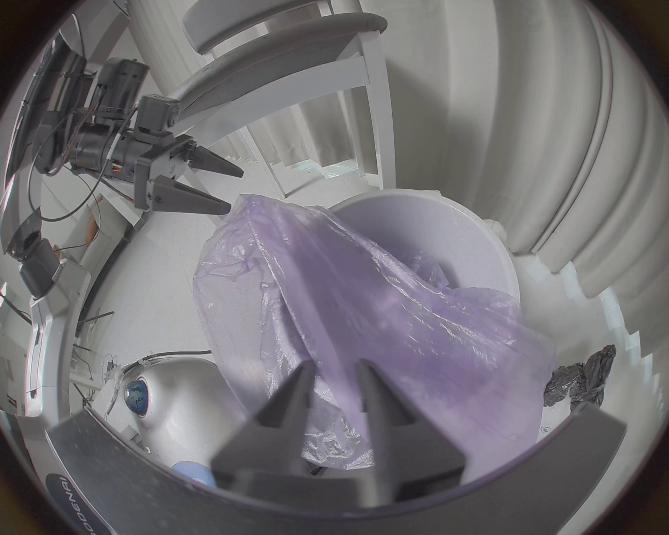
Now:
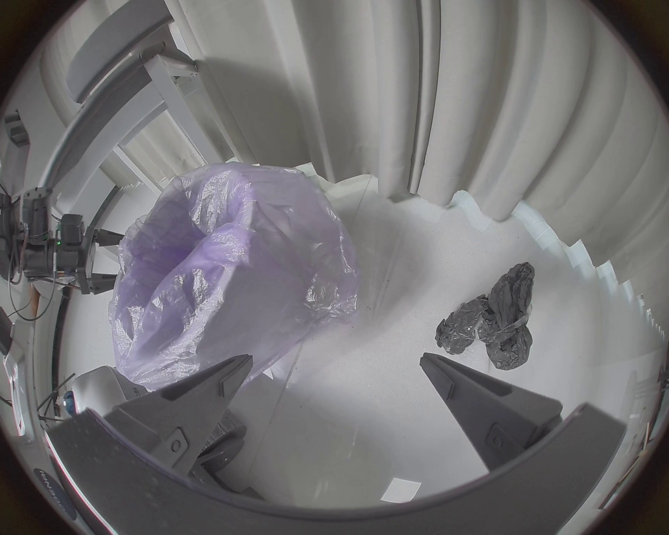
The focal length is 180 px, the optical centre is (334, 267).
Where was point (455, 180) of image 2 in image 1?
[573, 254]
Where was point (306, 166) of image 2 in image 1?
[430, 192]
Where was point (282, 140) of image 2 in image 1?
[421, 161]
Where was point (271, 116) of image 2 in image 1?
[420, 136]
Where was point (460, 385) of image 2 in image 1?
on the gripper
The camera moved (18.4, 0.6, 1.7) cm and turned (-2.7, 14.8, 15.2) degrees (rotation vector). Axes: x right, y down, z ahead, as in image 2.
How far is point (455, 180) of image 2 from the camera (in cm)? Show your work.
Match in image 1: (573, 254)
Lens distortion: too large to triangulate
Estimated depth ≈ 29.8 cm
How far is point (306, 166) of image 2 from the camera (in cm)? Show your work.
Match in image 1: (430, 192)
Lens distortion: too large to triangulate
Estimated depth ≈ 52.9 cm
